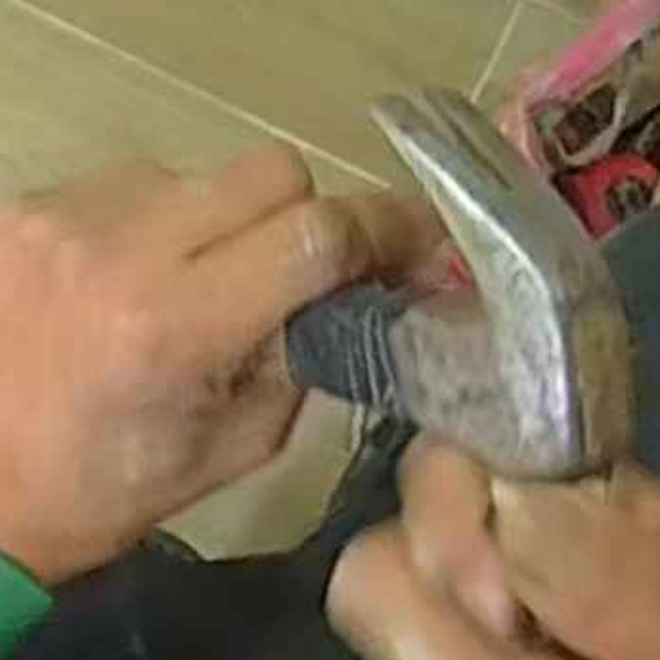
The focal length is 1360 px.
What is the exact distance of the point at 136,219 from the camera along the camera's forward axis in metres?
0.327

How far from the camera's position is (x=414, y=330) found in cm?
28.3

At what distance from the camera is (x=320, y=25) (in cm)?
110.4

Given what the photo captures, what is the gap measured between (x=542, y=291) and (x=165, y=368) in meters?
0.096

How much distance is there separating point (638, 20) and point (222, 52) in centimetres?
36.5

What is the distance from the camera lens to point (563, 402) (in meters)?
0.258

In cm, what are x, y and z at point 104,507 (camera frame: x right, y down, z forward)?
(-5.7, 4.5, 34.0)

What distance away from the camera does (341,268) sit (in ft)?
1.017

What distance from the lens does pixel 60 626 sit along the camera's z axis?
0.444m

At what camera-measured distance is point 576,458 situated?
0.852 ft

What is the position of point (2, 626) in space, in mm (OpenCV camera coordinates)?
(-84, 76, 347)

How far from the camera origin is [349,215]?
31.3cm

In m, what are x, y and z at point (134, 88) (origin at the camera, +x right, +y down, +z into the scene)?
(-0.154, -0.190, 1.053)

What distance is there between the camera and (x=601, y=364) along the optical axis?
0.262m
